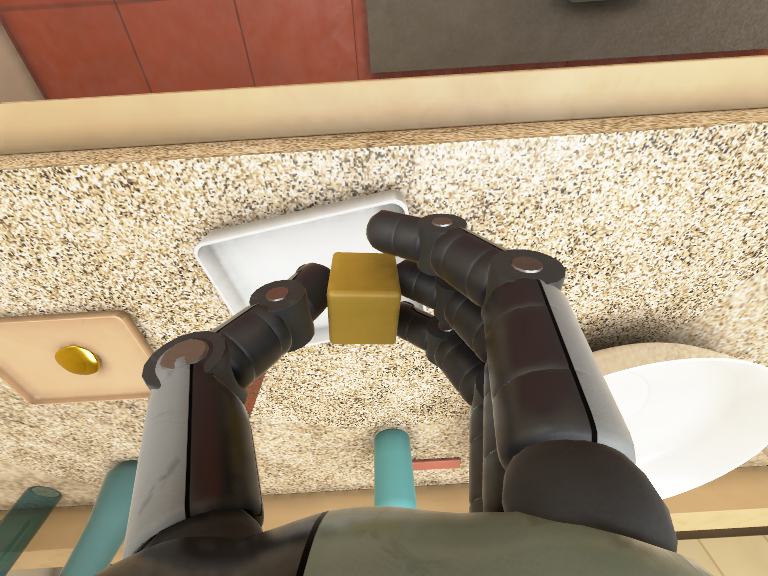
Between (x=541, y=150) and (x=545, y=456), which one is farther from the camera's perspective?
(x=541, y=150)

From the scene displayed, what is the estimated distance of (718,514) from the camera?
2.090 feet

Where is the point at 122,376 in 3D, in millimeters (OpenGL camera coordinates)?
(-383, -130, -461)

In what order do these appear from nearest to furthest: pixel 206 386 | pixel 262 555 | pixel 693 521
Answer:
1. pixel 262 555
2. pixel 206 386
3. pixel 693 521

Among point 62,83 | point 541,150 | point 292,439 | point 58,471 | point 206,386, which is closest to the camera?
point 206,386

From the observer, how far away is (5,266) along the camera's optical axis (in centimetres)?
35.6

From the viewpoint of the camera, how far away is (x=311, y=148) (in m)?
0.303

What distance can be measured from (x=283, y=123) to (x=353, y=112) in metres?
0.080

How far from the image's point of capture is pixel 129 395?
0.477m

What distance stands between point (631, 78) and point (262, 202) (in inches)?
16.41

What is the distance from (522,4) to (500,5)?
6.2 centimetres

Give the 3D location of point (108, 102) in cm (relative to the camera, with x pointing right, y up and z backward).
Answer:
(-29.6, 19.9, -33.8)

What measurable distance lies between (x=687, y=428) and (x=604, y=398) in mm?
723

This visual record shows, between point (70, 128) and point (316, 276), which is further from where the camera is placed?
point (70, 128)

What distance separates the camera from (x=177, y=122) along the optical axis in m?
0.350

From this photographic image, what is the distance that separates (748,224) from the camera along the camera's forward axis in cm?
35.6

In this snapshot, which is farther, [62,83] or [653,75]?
[62,83]

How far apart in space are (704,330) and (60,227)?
0.818 metres

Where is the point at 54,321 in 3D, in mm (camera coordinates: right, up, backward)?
(-418, -43, -399)

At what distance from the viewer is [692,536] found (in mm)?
938

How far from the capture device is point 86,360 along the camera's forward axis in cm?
42.7

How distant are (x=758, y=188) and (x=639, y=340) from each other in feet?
0.727

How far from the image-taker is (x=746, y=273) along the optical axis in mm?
395
